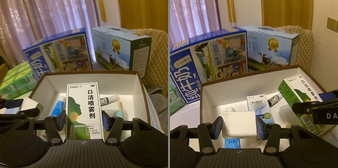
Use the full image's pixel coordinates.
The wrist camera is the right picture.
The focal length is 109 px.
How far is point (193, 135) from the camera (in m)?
0.09
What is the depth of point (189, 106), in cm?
39.7
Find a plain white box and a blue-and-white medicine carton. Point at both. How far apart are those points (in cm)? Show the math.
Plain white box: at (239, 123), depth ≈ 14.9 cm
Blue-and-white medicine carton: at (259, 105), depth ≈ 32.8 cm
Offset in the image plane ≈ 6.3 cm
Depth offset = 32.8 − 14.9 = 17.9 cm
Distance = √(offset in the image plane² + depth offset²) = √(6.3² + 17.9²) = 19.0 cm
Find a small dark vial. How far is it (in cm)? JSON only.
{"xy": [274, 99], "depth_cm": 36.2}
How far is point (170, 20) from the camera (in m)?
0.79
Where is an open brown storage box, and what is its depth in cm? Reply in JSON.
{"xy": [227, 81], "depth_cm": 32.2}
